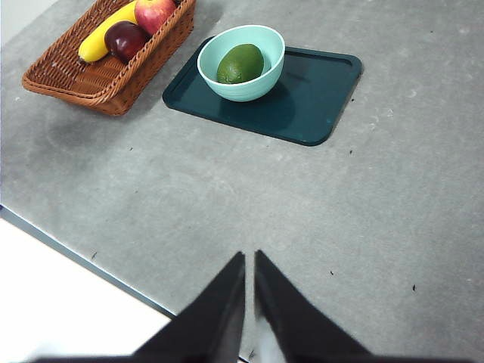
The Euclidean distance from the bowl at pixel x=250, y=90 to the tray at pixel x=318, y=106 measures 9.3 cm.
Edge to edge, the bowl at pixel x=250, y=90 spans 11.2 cm.
